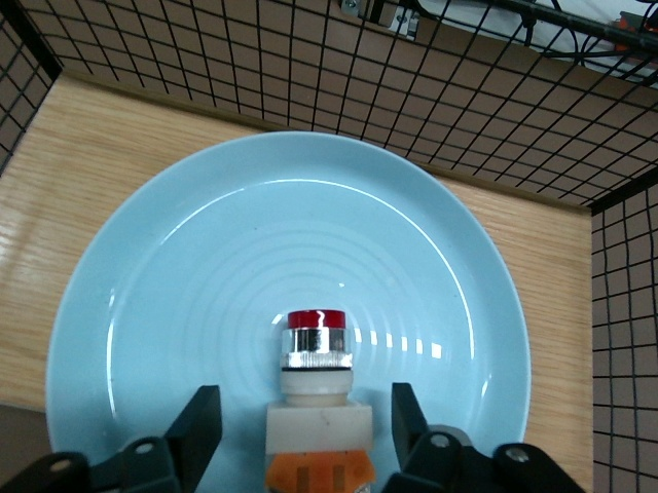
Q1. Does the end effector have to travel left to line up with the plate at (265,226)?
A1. yes

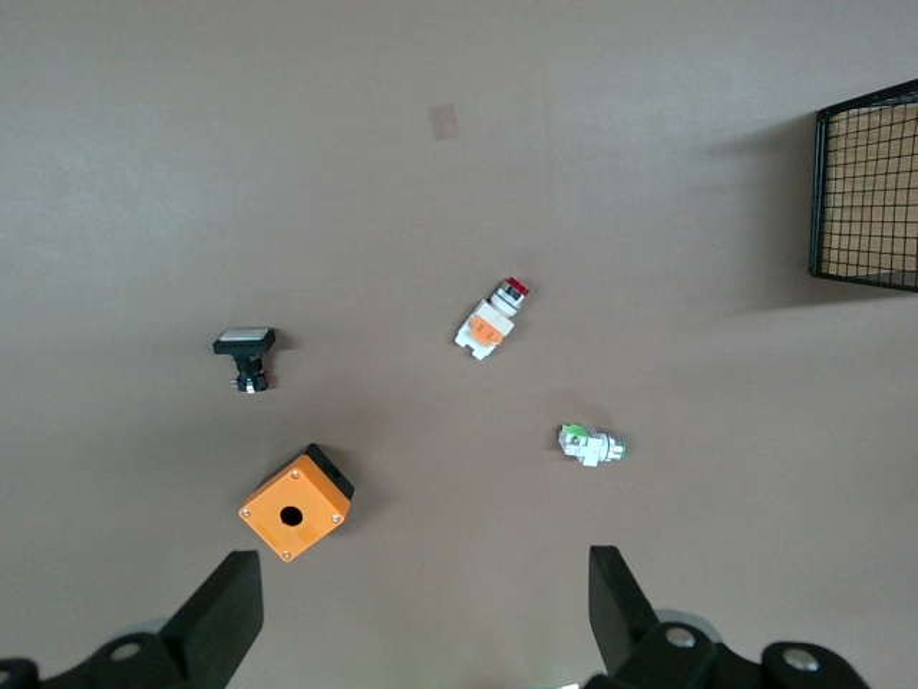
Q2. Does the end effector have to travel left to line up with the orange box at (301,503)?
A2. yes

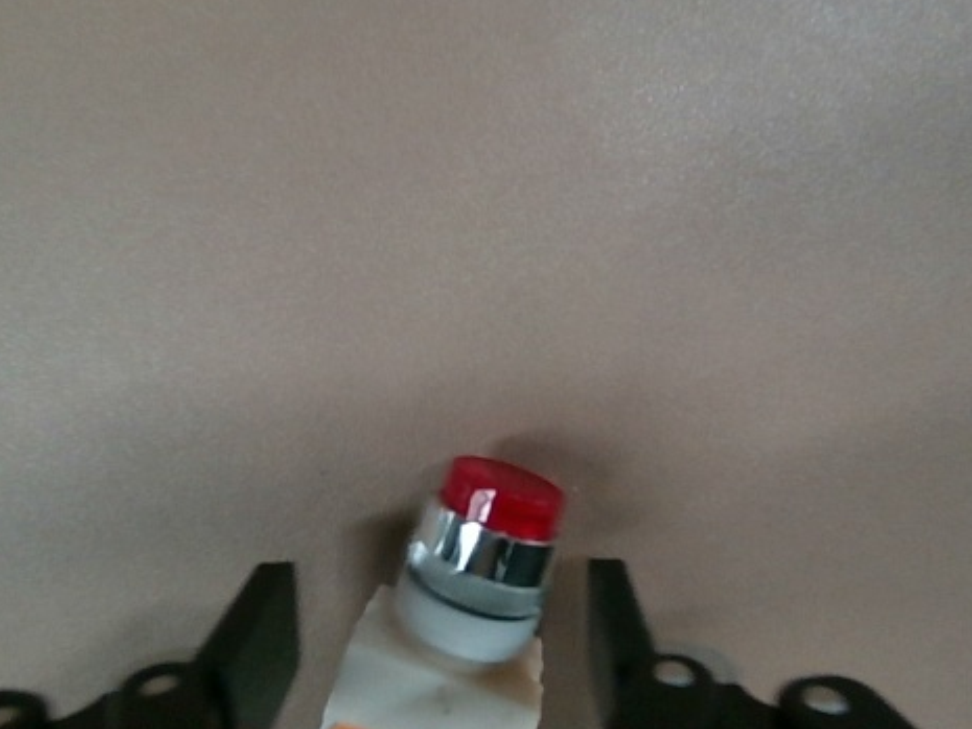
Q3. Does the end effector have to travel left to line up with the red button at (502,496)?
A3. no

